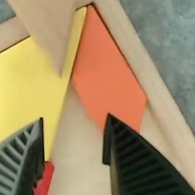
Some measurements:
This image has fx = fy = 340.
distance from the square wooden tray at column 178, row 132 to the unpainted wooden triangle at column 44, row 16: 7.3 cm.
camera depth of the spot at column 176, row 6: 15.4 cm.
Euclidean the spot at column 39, row 113–the spot at column 99, row 149: 3.0 cm.
viewer distance to the unpainted wooden triangle at column 44, row 16: 12.9 cm.
the square wooden tray at column 178, row 132 depth (from camera): 14.5 cm.
the spot at column 99, row 149 depth value: 14.4 cm.
measured depth of the spot at column 142, row 141: 11.3 cm.
depth reading for the spot at column 39, row 113: 13.4 cm.
